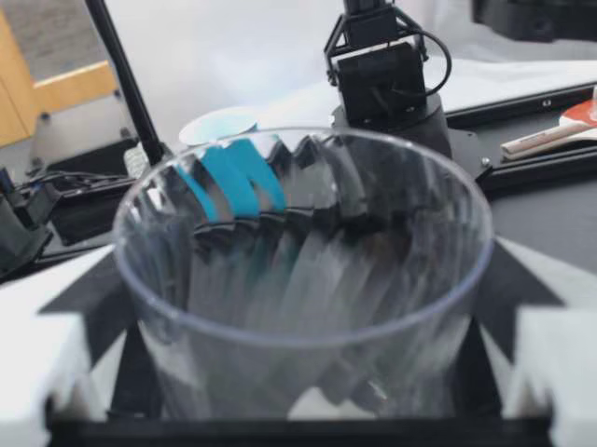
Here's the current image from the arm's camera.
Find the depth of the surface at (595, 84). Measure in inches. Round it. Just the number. 29
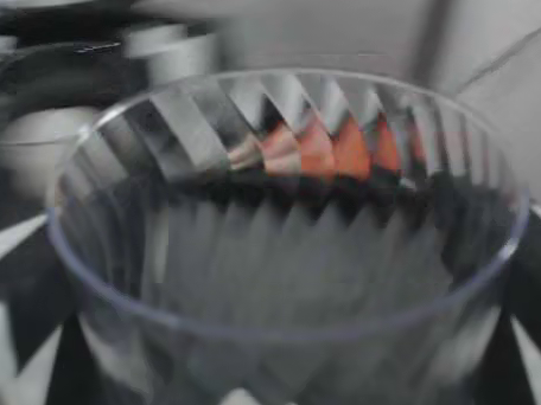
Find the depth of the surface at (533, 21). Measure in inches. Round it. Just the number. 35
